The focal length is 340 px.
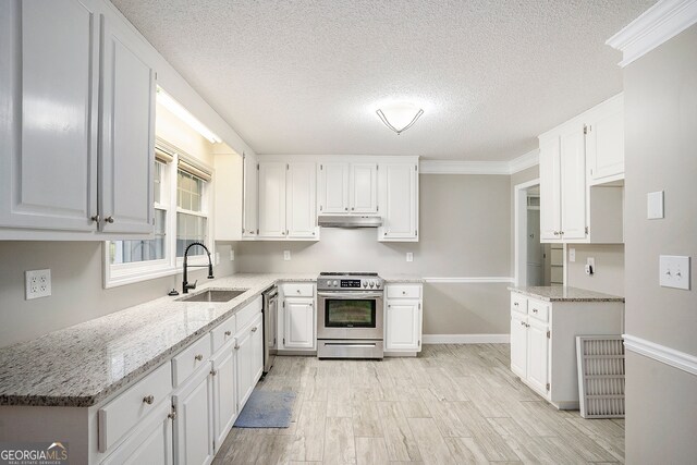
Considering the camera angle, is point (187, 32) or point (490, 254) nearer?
point (187, 32)

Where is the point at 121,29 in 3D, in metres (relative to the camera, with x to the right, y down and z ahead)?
(-1.03, -0.92, 1.53)

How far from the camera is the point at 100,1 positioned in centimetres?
141

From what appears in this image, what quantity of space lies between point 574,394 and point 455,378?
39.3 inches

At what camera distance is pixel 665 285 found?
1.55 metres

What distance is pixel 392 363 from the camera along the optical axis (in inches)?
148

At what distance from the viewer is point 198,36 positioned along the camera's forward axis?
1759mm

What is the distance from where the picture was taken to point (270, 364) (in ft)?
11.2

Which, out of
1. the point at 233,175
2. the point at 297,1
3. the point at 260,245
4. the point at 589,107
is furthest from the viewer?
the point at 260,245

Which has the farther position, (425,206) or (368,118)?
(425,206)

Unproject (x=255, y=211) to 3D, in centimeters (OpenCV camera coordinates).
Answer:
(-113, -25, 408)

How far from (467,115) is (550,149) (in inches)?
38.2

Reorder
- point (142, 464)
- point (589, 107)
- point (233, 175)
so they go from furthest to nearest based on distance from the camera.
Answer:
point (233, 175) → point (589, 107) → point (142, 464)

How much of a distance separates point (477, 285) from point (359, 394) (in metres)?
2.38

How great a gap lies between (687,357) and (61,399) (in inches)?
90.7

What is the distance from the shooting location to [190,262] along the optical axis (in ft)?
10.4

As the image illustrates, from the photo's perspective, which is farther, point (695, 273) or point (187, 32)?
point (187, 32)

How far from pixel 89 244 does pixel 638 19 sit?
293 cm

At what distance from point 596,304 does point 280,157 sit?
140 inches

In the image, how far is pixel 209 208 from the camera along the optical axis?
11.9ft

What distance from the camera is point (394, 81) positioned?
2236mm

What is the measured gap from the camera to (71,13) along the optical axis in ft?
4.05

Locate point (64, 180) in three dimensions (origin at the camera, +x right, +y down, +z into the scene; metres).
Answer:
(-1.00, -0.19, 1.19)
